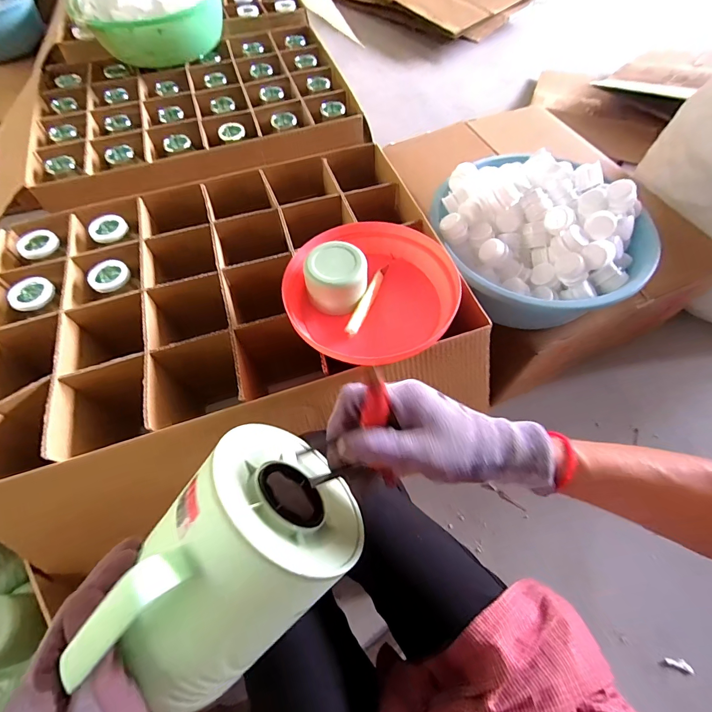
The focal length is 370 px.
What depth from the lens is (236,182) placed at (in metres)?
0.705

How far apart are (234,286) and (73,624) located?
1.506 ft

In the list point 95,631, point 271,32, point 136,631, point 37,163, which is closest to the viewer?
point 95,631

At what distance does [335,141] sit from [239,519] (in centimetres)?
82.9

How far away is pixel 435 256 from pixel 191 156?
1.887ft

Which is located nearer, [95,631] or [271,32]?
[95,631]

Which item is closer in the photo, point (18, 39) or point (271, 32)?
point (271, 32)

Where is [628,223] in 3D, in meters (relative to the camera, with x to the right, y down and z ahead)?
(0.472, -0.230, 0.637)

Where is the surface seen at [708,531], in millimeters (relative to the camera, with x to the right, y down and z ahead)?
(255, 127, 270)

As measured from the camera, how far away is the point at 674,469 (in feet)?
0.853

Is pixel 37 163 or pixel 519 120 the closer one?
pixel 37 163

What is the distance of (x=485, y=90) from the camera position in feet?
5.789

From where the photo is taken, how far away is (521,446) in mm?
250

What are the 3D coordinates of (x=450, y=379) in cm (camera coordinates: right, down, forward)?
(13.5, 3.3, 53.1)

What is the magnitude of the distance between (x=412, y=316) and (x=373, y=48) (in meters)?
2.207

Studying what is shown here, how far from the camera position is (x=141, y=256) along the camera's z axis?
1.949 ft

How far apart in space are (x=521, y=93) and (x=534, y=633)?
7.293 feet

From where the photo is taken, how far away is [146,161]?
74.8 cm

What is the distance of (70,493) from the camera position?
16.81 inches

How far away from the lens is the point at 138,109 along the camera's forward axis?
0.838 metres

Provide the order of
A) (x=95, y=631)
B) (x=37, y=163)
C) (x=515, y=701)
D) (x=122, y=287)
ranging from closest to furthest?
(x=95, y=631) < (x=515, y=701) < (x=122, y=287) < (x=37, y=163)

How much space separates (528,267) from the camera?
0.654 meters

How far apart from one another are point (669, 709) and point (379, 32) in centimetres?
292.8
